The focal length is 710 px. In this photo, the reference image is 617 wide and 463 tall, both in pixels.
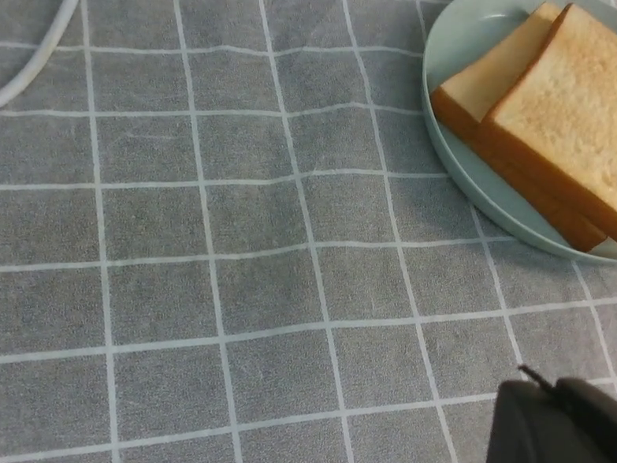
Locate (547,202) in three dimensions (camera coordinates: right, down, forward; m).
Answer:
(0.119, -0.014, 0.365)

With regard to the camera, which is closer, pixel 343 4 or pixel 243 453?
pixel 243 453

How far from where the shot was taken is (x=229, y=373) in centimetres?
29.1

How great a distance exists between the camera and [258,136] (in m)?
0.348

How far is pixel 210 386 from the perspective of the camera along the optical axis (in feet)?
0.939

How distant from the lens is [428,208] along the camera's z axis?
14.16 inches

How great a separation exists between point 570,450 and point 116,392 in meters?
0.212

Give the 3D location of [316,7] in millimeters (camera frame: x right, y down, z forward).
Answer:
(4, -121, 389)

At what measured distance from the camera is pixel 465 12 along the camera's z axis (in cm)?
41.0

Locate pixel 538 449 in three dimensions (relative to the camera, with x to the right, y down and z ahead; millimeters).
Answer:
(30, 29, 95)

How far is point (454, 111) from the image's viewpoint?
374mm

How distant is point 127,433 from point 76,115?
14.5 centimetres

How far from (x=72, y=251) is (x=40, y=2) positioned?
0.131m

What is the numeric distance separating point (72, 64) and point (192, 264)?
113mm

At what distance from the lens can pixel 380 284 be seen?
1.088ft

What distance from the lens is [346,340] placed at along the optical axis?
1.031 ft

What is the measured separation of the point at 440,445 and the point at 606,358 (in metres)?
0.102

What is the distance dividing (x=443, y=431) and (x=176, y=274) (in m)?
0.134

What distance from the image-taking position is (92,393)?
270 mm

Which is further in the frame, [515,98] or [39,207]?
[515,98]
